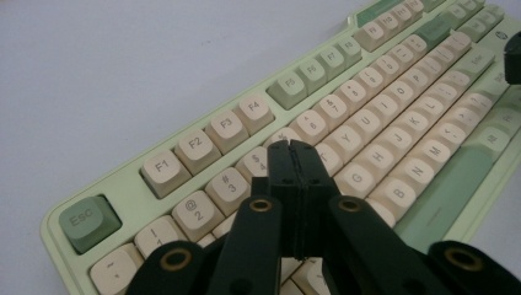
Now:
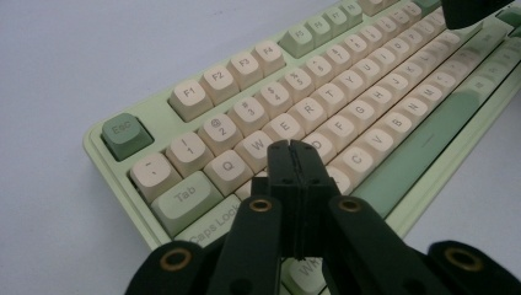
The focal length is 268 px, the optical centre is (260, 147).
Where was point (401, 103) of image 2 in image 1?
[402, 167]
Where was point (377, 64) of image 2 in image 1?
[377, 116]
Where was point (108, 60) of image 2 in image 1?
[84, 104]
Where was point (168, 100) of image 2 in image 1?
[140, 170]
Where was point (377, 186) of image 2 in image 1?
hidden
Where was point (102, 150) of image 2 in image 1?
[61, 241]
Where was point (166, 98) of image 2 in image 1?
[138, 168]
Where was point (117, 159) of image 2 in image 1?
[77, 251]
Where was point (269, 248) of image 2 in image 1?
on the gripper
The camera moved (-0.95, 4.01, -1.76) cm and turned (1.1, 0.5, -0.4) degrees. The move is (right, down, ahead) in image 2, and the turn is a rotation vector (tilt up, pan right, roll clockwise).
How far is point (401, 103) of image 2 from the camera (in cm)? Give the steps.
Match in image 1: (402, 167)
Lens distortion: small
With the camera's turn undone = (402, 167) rotated by (-1.1, -0.5, 0.4) degrees = (399, 173)
Parallax in y = 173 − 103 = 70 px
Pixels from centre = 173 − 147 = 26 px
Depth = (focal length × move down − pixels from centre × move ahead) / parallax = (268 × 4.01 − 26 × (-1.76)) / 70 = (1074.68 − (-45.76)) / 70 = 1120.44 / 70 = 16.0 cm
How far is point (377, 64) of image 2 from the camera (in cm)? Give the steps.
Match in image 1: (377, 116)
Lens distortion: small
With the camera's turn undone = (377, 116) rotated by (-1.1, -0.5, 0.4) degrees = (374, 122)
Parallax in y = 122 − 64 = 58 px
Pixels from centre = 122 − 147 = -25 px
Depth = (focal length × move down − pixels from centre × move ahead) / parallax = (268 × 4.01 − (-25) × (-1.76)) / 58 = (1074.68 − 44) / 58 = 1030.68 / 58 = 17.8 cm
